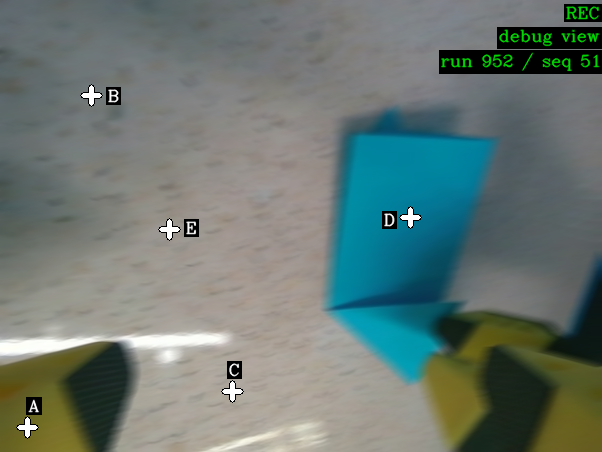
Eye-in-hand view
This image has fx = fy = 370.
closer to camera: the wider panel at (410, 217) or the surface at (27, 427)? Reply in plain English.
The surface at (27, 427), I think.
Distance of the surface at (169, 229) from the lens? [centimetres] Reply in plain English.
It's 13.6 centimeters away.
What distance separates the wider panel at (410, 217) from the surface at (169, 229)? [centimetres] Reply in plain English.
They're about 13.0 centimeters apart.
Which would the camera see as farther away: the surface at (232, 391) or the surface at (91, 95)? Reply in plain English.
The surface at (232, 391).
